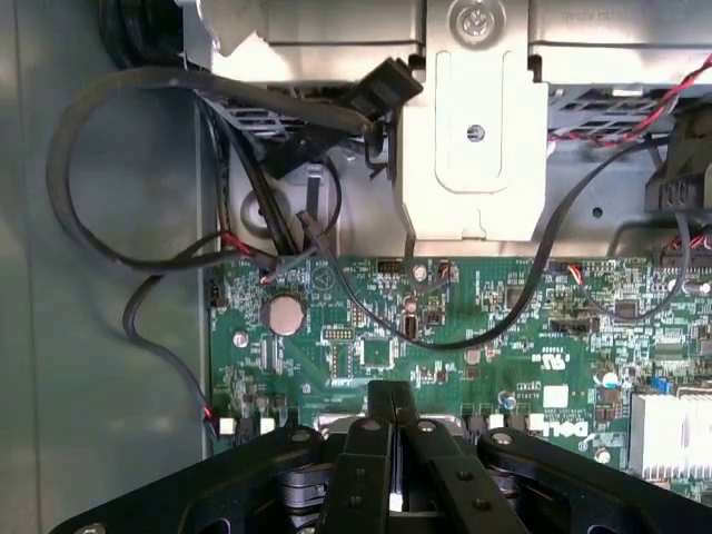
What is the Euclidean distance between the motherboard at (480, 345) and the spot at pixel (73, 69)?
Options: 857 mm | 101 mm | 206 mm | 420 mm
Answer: 206 mm
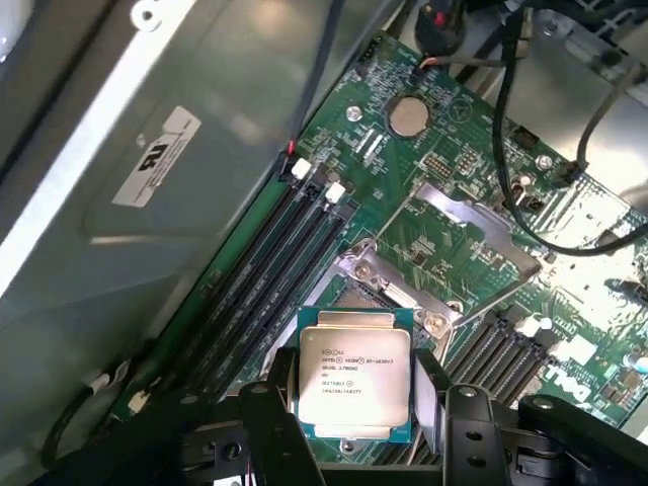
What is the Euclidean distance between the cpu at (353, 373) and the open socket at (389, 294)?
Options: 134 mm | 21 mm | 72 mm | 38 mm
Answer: 72 mm
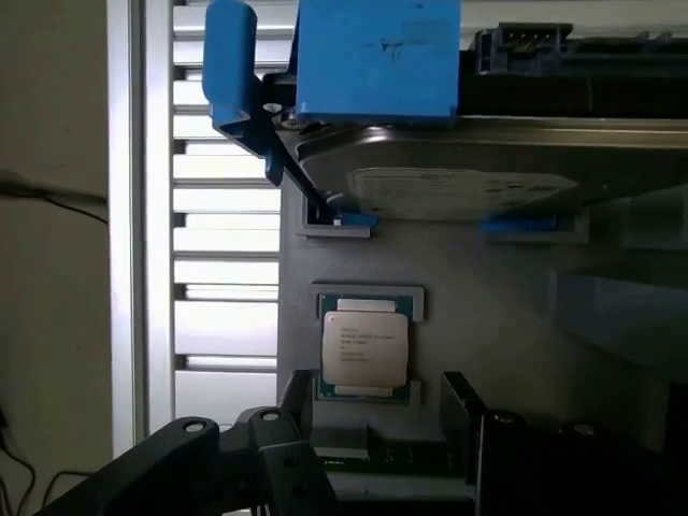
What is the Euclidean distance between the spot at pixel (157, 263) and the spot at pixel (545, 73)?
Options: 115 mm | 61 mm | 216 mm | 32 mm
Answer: 216 mm
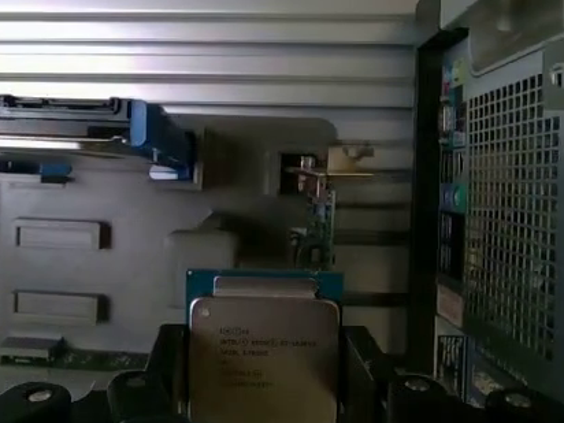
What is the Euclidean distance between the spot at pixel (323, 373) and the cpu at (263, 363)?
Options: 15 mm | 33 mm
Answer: 15 mm
